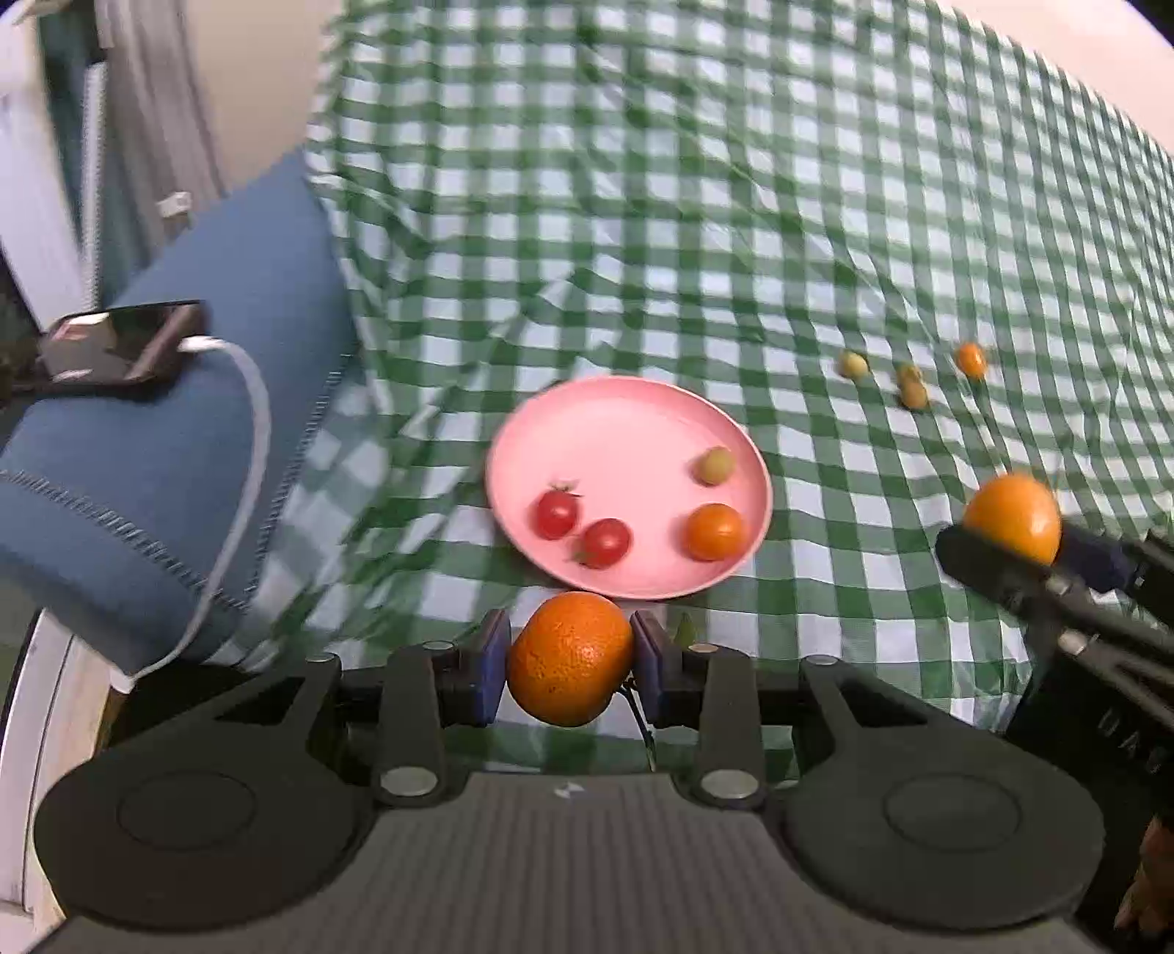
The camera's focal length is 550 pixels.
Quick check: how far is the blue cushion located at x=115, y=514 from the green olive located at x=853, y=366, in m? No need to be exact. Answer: 0.60 m.
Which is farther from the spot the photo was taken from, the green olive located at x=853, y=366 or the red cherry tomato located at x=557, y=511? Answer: The green olive.
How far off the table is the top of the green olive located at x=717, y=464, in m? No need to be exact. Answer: 0.02 m.
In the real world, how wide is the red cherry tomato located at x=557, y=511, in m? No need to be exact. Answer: 0.03 m.
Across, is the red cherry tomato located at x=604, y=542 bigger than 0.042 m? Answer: No.
